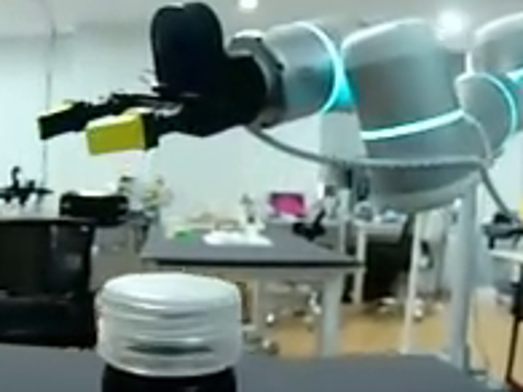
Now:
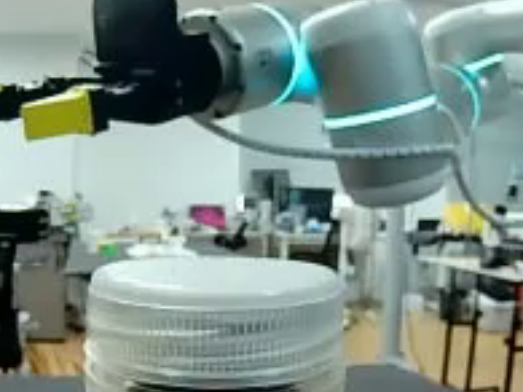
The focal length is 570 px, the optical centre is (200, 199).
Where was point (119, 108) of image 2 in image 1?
[170, 126]
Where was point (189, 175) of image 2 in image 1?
[268, 163]
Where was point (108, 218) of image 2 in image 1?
[188, 204]
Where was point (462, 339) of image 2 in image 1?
out of view
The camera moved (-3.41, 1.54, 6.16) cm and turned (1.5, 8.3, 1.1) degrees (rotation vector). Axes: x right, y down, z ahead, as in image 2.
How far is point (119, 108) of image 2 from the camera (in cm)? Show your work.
In image 1: (170, 126)
Lens distortion: small
With the camera's turn undone = (170, 126) rotated by (-1.5, -8.3, -1.1) degrees = (85, 141)
Shift in x = 85 − 119 = -34 px
Pixels from centre = 85 − 200 = -115 px
Depth = (focal length × move right − pixels from centre × move ahead) ÷ shift = (570 × (-3.41) − (-115) × 6.16) ÷ (-34) = (-1943.7 − (-708.4)) ÷ (-34) = -1235.3 ÷ (-34) = 36.3 cm
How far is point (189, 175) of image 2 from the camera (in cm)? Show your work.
In image 1: (268, 163)
Lens distortion: small
With the camera's turn undone = (268, 163) rotated by (-1.5, -8.3, -1.1) degrees = (185, 178)
Shift in x = 185 − 189 = -4 px, too small to triangulate
Depth by eye ≈ 424.0 cm
